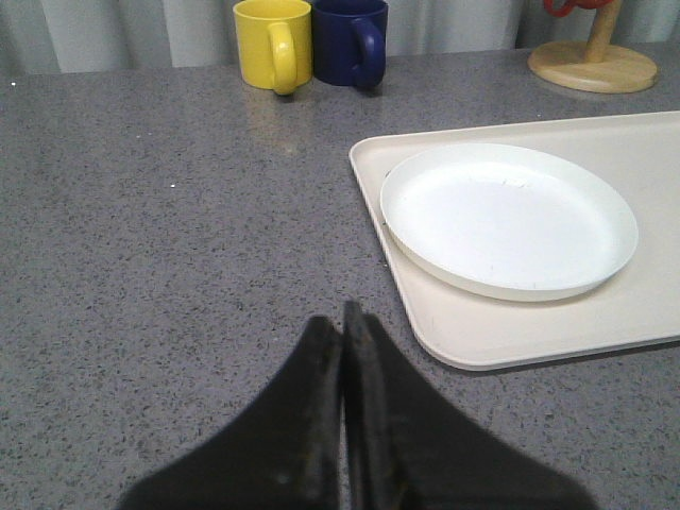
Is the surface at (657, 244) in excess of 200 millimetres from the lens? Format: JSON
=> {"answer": true}
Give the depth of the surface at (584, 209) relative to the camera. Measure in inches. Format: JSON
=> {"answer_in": 16.2}
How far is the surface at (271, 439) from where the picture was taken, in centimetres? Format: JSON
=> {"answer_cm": 7.0}
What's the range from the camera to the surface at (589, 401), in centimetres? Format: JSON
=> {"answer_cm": 28.5}
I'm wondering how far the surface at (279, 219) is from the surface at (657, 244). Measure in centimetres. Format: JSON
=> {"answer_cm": 28.2}
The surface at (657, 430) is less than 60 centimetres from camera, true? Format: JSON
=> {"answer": true}
